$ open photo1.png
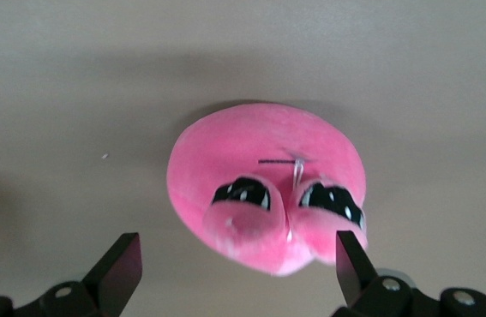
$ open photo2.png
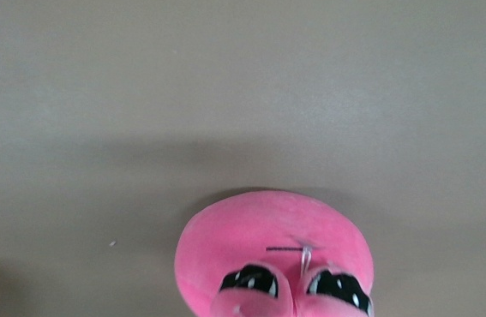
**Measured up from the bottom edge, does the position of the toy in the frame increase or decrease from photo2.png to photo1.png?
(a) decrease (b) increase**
(b) increase

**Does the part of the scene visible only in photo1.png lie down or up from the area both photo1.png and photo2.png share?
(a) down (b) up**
(a) down

